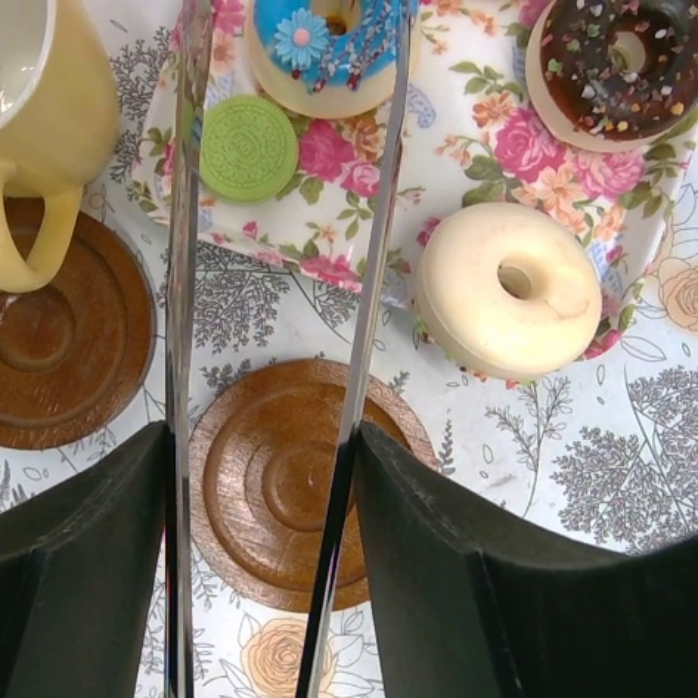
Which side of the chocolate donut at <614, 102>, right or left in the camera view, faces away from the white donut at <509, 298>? right
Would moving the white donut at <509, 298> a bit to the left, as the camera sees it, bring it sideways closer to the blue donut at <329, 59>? yes
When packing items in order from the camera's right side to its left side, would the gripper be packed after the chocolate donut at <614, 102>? yes
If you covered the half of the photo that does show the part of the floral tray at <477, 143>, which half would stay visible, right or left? left
